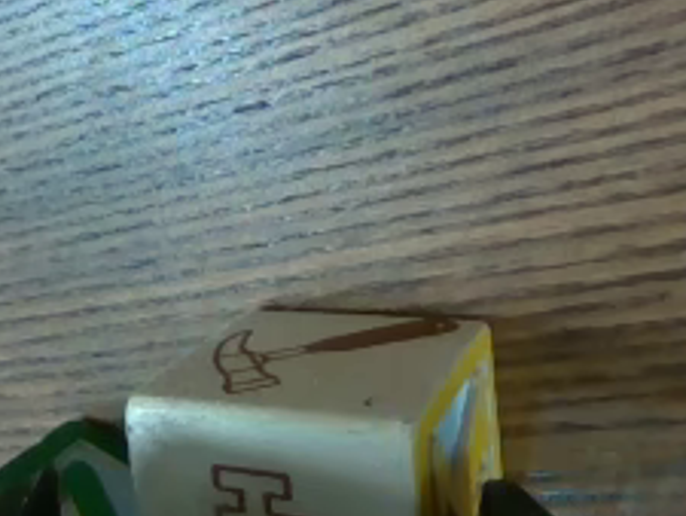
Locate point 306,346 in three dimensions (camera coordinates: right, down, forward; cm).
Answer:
(-0.4, 1.0, 11.0)

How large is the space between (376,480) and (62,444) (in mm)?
60

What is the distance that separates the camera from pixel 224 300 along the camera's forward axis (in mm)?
127

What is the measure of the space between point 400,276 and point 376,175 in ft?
0.040

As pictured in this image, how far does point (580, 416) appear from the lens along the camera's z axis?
0.115 metres

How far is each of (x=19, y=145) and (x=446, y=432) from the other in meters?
0.071

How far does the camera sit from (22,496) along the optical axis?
86 millimetres

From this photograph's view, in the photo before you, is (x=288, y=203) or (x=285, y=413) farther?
(x=288, y=203)

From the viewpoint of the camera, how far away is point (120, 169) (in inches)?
4.99

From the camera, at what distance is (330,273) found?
0.395 feet

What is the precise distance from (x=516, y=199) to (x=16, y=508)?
60 mm

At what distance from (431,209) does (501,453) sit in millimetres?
29

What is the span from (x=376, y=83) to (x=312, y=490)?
0.148 ft

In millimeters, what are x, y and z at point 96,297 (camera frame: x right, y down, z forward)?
(-34, 5, 134)

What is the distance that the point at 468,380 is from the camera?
10.5cm

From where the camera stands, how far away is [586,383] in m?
0.113

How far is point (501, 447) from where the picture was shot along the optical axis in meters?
0.118

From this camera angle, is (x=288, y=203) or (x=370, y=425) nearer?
(x=370, y=425)

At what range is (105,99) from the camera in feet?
0.409

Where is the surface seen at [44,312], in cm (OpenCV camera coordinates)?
(-4.2, 0.8, 13.9)
